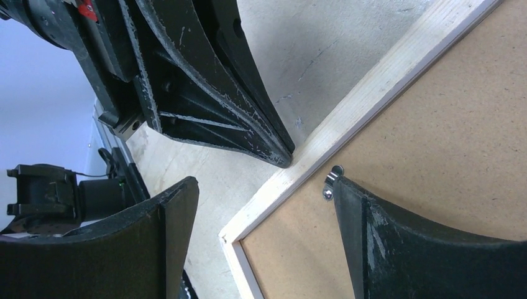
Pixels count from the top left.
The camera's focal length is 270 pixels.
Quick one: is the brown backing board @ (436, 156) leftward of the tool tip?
no
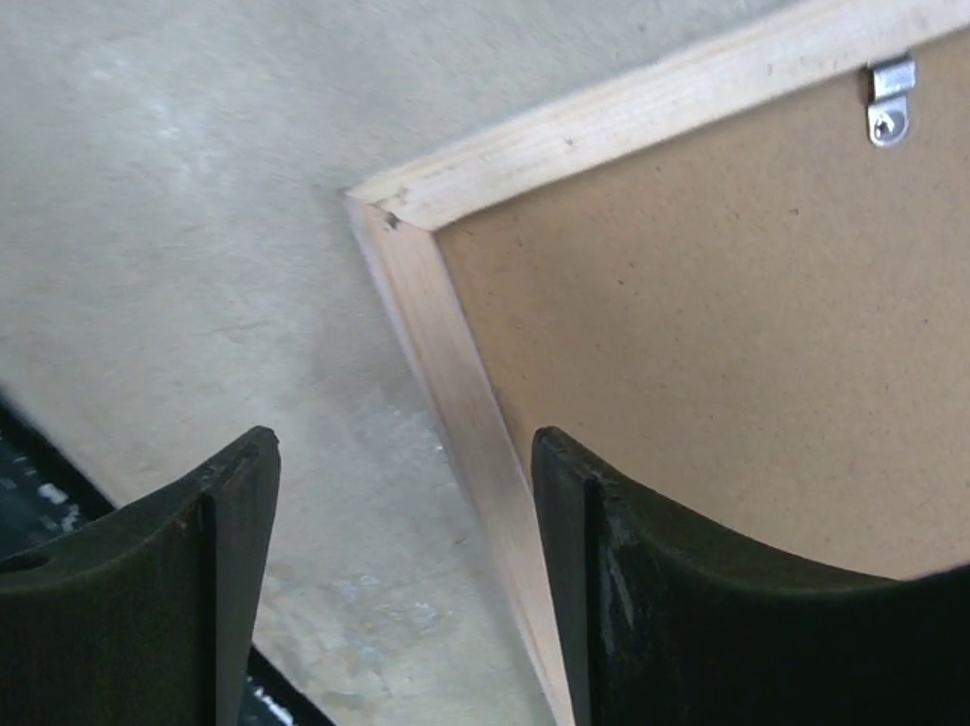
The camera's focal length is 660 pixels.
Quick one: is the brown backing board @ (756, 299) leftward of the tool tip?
no
